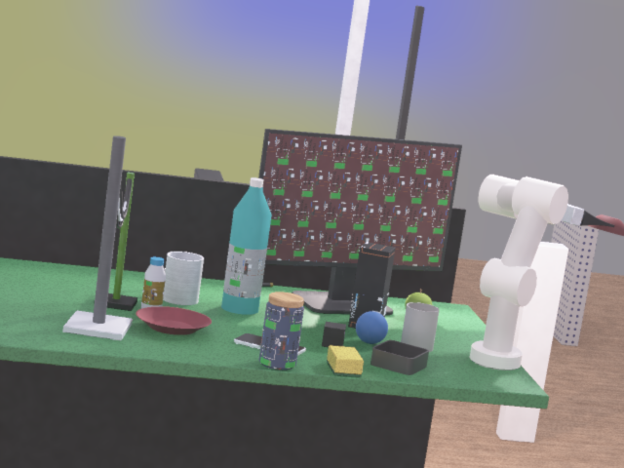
Q: How far from the mug @ <420, 325> is the tray @ <400, 357> in m? No need to be exact.
A: Estimated: 0.2 m.
Q: What's the distance to the mug @ <420, 325> from the camera position in m? No need to be exact.
A: About 3.3 m from the camera.
Q: check: width of the mug @ <420, 325> < 0.05 m? Reply YES or NO.
A: NO.
